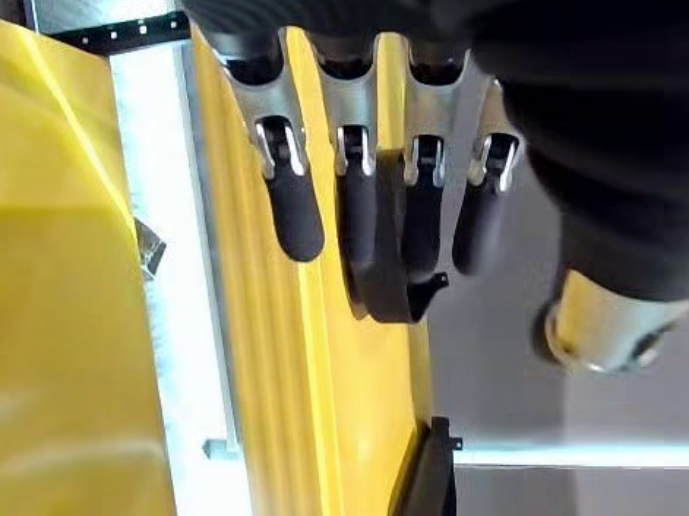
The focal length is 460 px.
### Where along the depth axis is the surface at (354, 73), counting from the camera? No need to be exact.
About 14 cm.

### How far does the surface at (571, 317) sit from the surface at (354, 73)? No need to be exact.
About 10 cm.

### In this picture, how far from the camera is the surface at (587, 297)? No need to be exact.
About 11 cm.

### Is the surface at (249, 316) farther from the camera than the surface at (571, 317)?
Yep.

### Estimate the real-world distance between the surface at (249, 316) and the surface at (386, 2). No need to be exact.
About 21 cm.

